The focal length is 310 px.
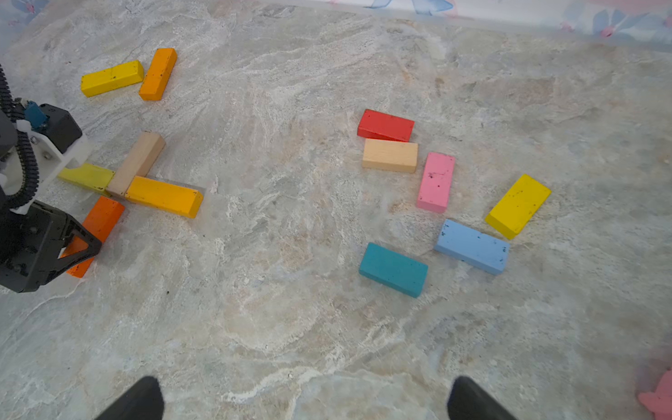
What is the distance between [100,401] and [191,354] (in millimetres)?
93

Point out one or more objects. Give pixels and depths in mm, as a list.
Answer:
- orange block (159,73): 430 mm

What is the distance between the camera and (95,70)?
1.514 feet

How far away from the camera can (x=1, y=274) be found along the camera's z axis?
231mm

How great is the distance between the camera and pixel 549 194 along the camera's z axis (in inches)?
13.04

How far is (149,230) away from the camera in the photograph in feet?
1.121

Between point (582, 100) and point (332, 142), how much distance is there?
303 millimetres

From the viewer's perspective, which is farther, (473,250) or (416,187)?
(416,187)

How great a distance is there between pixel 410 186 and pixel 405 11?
299 mm

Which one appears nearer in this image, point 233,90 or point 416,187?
point 416,187

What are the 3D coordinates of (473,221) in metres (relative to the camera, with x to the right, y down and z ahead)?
(0.142, 0.012, 0.336)

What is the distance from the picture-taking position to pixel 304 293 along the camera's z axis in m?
0.307

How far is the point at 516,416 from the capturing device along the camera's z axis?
26.2 centimetres

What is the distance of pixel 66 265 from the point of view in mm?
283

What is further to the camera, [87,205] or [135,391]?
[87,205]

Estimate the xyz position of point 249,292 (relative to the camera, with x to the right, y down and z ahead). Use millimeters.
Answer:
(-91, 80, 308)

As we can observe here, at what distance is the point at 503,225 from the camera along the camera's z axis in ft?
1.050

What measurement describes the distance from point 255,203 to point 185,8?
0.392 m
